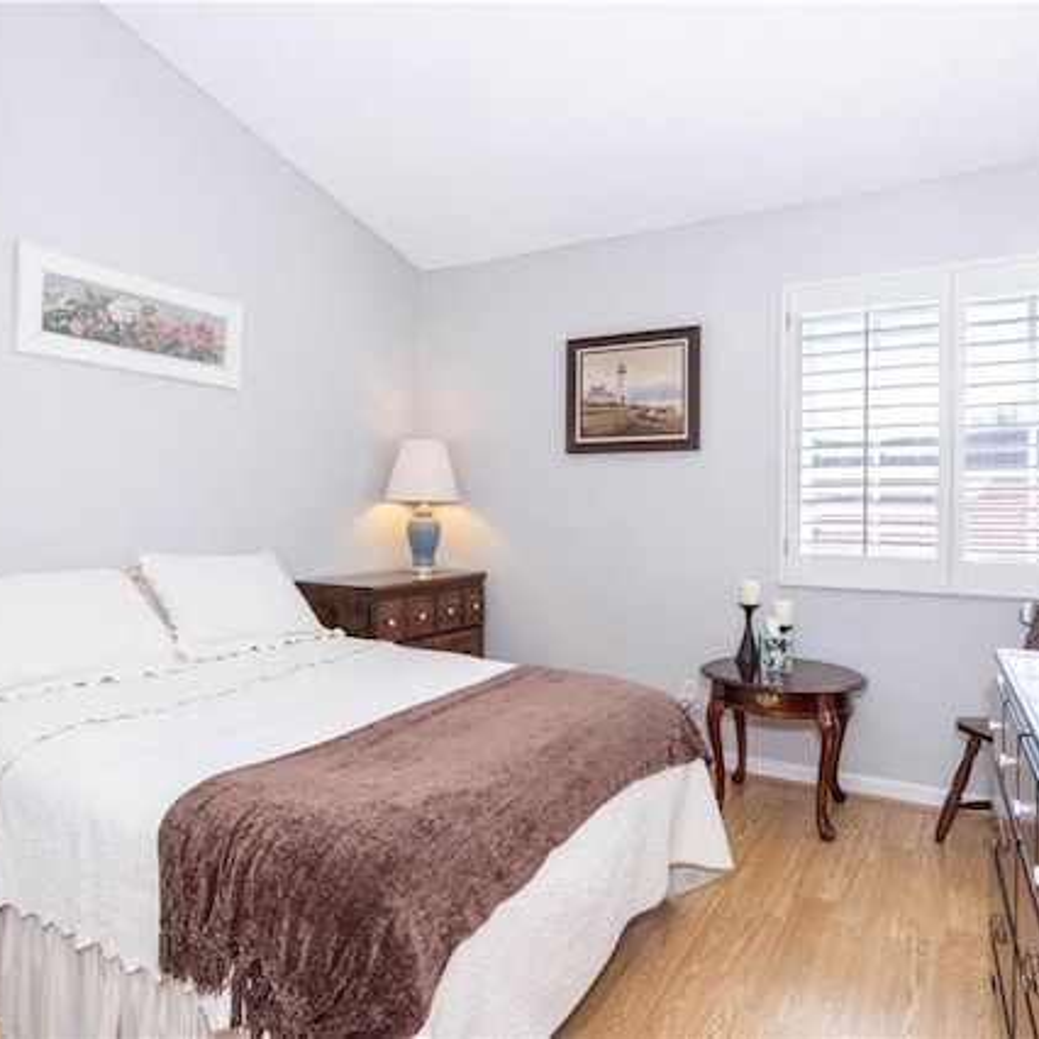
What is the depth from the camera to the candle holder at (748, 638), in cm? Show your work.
Opposite edges: (747, 604), (747, 681)
Actual size across the view ≈ 31.4 cm
Size in pixels = 681 - 604 = 77 px
Focal length ≈ 780 px
Distance from the camera = focal length * actual size / size in pixels = 780 * 31.4 / 77 = 318.1 cm
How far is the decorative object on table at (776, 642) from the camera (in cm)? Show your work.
Opposite edges: (773, 617), (773, 676)
Actual size across the view ≈ 23.4 cm
Size in pixels = 676 - 617 = 59 px
Distance from the camera = focal length * actual size / size in pixels = 780 * 23.4 / 59 = 309.4 cm
